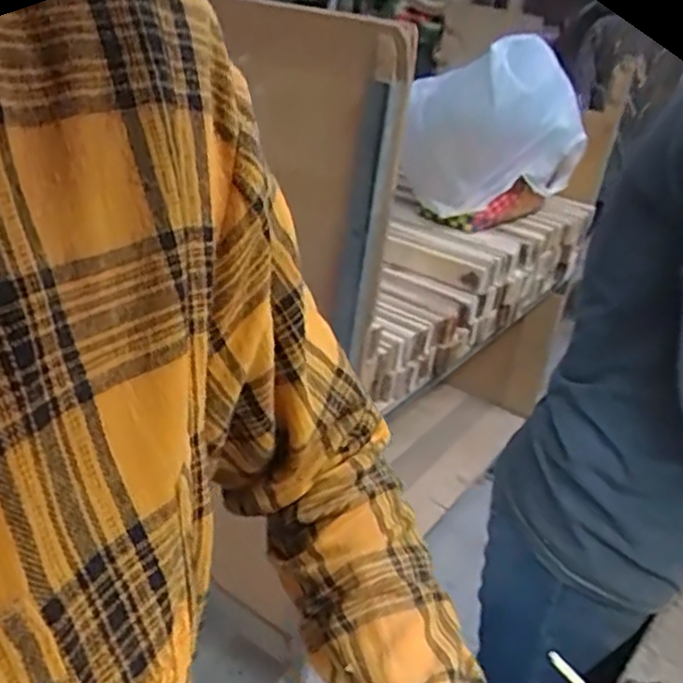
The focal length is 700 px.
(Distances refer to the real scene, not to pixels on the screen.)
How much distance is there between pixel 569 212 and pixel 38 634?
5.015ft

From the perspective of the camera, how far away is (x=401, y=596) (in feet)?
1.12

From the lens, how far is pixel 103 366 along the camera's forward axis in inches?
7.35

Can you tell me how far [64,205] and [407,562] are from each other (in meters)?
0.25

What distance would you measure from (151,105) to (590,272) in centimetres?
58.1

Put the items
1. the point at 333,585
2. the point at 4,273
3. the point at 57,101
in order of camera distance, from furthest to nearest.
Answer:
the point at 333,585 → the point at 57,101 → the point at 4,273

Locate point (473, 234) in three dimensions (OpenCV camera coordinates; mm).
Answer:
(250, -203, 1327)

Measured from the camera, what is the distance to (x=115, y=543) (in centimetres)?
18.0

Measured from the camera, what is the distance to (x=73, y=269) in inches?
7.13

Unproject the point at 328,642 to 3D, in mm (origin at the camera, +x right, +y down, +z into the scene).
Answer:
(-6, 150, 350)

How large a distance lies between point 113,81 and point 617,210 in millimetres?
642

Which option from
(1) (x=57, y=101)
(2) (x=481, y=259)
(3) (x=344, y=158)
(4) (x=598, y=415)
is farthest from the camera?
(2) (x=481, y=259)

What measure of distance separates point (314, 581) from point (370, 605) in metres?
0.03

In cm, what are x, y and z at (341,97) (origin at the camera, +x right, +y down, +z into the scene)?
(-0.1, -28.9, 83.3)

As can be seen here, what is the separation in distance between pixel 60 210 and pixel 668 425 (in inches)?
23.01

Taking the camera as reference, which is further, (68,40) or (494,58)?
(494,58)

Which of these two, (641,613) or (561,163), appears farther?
(561,163)

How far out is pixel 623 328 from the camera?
25.77 inches

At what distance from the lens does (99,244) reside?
0.19 meters

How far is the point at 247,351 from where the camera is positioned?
0.27 meters

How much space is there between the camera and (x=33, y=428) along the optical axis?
0.16 metres

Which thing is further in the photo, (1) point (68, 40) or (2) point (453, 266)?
(2) point (453, 266)

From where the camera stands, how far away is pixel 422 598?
34.4cm
